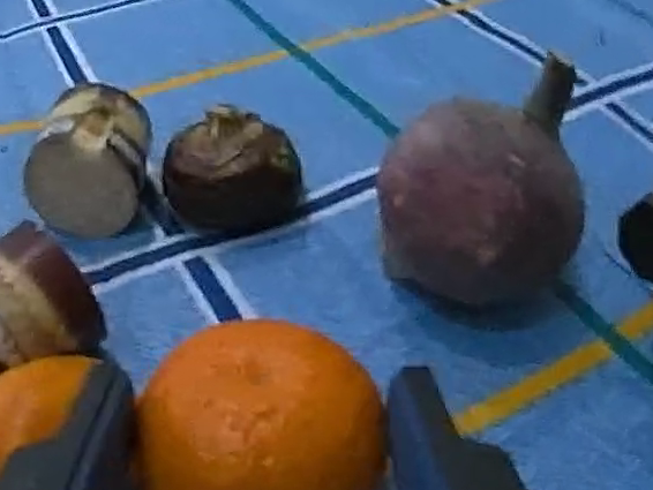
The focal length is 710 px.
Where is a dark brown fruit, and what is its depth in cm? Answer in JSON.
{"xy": [231, 171], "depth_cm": 18.3}
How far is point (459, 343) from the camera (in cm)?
16.1
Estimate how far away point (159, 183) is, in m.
0.210
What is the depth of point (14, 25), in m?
0.300
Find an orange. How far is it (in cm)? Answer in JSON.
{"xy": [263, 436], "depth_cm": 10.9}
